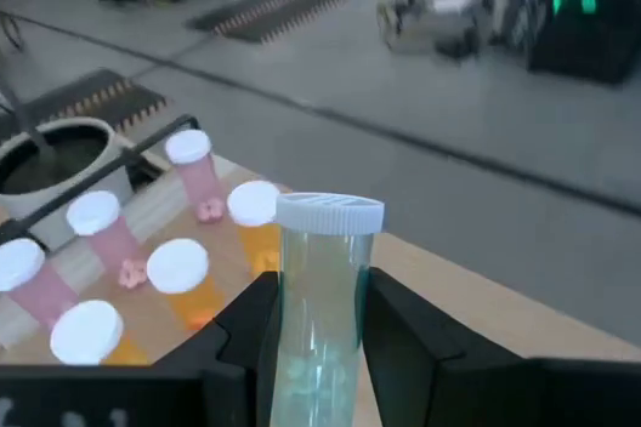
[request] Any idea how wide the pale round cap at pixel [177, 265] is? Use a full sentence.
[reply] A gripper closing on the pale round cap at pixel [177, 265] needs an opening of about 2.7 cm.
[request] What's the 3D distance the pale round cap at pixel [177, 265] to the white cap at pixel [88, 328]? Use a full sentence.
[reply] A string stretched from the pale round cap at pixel [177, 265] to the white cap at pixel [88, 328] would measure 4.3 cm.
